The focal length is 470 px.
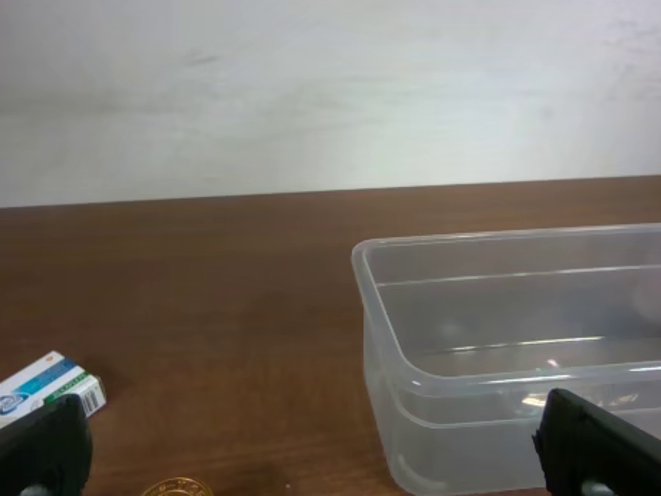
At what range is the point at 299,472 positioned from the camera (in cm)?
27.0

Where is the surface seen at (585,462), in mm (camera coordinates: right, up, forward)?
(44, -37, 81)

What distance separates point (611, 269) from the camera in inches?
13.46

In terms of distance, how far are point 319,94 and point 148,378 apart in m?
0.389

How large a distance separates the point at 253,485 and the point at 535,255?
9.29 inches

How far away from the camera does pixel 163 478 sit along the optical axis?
0.866 ft

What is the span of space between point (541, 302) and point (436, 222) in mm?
223

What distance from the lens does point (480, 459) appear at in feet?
0.797

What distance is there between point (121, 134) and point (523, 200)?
514mm

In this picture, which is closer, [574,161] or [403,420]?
[403,420]

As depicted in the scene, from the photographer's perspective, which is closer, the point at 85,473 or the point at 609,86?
the point at 85,473

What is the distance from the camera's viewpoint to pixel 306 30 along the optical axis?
53.7 cm

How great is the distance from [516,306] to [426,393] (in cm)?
17.2

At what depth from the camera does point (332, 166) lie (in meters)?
0.619

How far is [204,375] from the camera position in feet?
1.101

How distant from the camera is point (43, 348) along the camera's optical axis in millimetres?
356

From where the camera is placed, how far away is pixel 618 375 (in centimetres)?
21.4

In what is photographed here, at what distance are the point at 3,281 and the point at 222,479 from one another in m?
0.318

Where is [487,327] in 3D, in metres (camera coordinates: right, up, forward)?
(0.118, -0.060, 0.353)

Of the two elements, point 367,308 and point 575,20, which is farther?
point 575,20

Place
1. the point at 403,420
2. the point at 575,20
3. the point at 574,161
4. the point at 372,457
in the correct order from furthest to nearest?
the point at 574,161 → the point at 575,20 → the point at 372,457 → the point at 403,420

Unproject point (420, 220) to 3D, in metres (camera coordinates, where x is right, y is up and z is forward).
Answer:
(0.107, 0.032, 0.560)

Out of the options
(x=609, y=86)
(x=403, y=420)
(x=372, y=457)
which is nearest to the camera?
(x=403, y=420)
